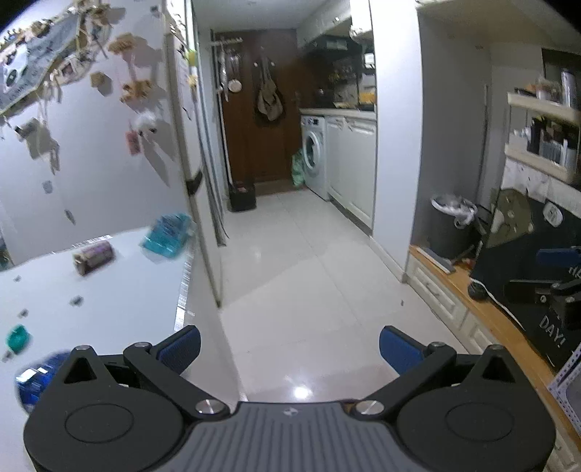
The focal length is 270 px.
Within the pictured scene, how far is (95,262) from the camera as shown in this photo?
0.434 meters

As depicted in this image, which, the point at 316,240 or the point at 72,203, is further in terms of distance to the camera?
the point at 316,240

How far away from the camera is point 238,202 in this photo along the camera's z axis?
8.416 feet

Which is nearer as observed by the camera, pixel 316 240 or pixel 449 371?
pixel 449 371

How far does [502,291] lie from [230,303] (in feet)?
4.493

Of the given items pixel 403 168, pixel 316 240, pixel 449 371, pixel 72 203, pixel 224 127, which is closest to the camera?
pixel 449 371

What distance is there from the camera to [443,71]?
87.1cm

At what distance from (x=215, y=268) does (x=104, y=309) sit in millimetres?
1129

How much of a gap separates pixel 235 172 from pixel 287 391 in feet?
8.722

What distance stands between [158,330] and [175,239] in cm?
20.6

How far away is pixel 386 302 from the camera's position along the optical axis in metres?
1.403

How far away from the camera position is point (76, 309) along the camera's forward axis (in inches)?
13.31

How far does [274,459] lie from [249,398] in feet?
3.554

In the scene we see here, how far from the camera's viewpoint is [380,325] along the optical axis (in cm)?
127.2

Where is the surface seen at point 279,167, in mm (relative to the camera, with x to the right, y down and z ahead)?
(-125, -1186, 3161)

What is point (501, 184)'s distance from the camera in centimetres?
78.7

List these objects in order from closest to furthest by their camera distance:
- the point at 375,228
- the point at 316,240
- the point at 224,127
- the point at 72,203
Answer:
the point at 72,203 < the point at 375,228 < the point at 316,240 < the point at 224,127

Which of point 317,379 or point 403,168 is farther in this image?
point 403,168

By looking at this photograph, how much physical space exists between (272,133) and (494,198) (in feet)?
8.162

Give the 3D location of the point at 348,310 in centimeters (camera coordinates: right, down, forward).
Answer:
(30.9, 23.9, 138.3)

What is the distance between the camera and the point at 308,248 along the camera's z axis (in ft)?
6.366

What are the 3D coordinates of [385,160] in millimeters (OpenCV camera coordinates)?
(564, -613, 1437)

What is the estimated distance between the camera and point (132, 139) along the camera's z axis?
84.2 cm
